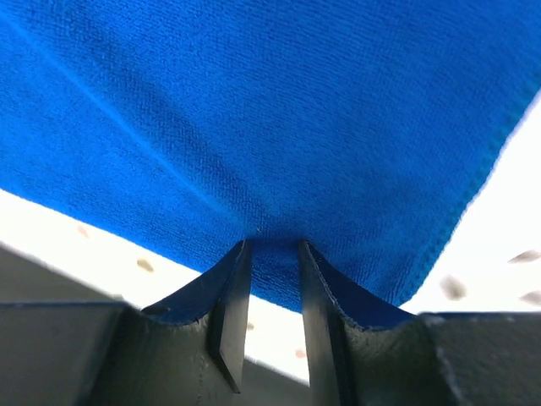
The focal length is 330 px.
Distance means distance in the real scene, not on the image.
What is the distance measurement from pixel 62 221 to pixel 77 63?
0.109 m

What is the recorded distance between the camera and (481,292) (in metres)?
0.140

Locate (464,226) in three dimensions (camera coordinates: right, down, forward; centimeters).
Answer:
(7.0, 0.7, 12.3)

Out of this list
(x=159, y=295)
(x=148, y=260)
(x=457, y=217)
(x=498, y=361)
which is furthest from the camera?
(x=159, y=295)

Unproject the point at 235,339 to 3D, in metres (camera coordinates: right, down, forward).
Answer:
(-0.013, 0.039, 0.100)

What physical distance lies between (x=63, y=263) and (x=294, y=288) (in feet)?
0.548

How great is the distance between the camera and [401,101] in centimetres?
10.2

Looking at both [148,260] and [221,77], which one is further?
[148,260]

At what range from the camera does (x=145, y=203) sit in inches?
6.19

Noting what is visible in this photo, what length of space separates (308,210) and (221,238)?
46 mm

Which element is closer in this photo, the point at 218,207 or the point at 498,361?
the point at 498,361

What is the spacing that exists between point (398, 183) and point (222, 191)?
6.9cm

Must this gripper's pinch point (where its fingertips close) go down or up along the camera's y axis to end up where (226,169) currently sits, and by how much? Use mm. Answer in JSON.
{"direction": "up", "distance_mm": 33}

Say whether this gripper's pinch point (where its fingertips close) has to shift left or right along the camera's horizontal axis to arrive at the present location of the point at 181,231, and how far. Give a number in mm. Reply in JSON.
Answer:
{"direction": "left", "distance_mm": 45}

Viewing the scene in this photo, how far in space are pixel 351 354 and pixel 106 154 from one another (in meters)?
0.137

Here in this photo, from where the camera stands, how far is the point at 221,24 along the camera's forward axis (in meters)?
0.102

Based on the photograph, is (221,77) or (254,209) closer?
(221,77)

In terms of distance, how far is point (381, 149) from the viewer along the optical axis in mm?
112

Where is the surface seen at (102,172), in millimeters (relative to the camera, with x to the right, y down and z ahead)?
(-81, -16, 154)

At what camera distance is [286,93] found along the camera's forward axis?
0.110 m

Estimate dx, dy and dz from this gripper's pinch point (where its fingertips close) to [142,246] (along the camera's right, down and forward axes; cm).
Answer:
(-6.9, 0.2, 2.4)

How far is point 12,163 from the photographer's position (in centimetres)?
16.4

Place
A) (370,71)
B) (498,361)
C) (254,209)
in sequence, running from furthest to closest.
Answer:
(254,209) → (370,71) → (498,361)

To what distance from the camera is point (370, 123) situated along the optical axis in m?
0.108

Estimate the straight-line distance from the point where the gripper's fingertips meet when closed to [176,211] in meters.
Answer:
0.049

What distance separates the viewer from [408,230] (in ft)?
0.417

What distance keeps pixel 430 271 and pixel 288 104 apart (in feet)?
0.301
